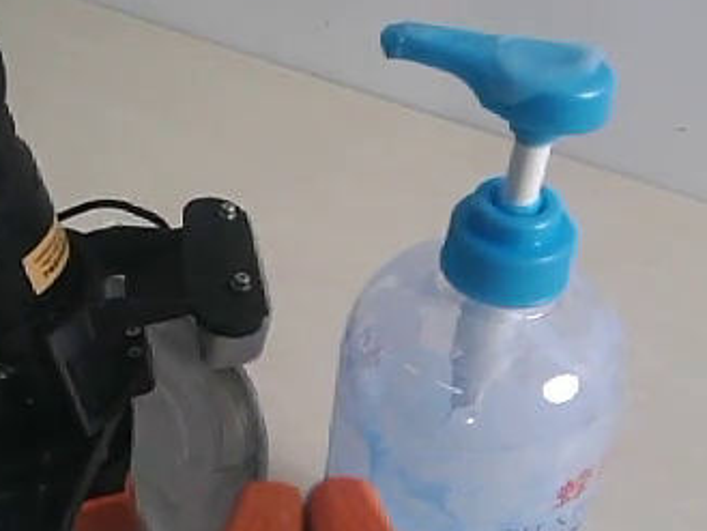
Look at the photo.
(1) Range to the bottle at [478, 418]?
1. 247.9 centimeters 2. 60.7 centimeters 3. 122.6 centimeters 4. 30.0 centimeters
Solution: 4.
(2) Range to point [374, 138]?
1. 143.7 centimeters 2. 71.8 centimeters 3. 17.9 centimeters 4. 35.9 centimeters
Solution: 2.
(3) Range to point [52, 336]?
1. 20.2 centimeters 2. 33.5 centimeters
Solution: 2.
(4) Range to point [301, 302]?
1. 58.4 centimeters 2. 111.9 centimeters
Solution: 1.
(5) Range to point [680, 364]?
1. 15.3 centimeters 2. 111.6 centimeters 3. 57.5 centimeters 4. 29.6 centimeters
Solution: 3.
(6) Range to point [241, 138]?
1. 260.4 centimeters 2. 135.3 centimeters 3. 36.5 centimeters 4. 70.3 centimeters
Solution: 4.
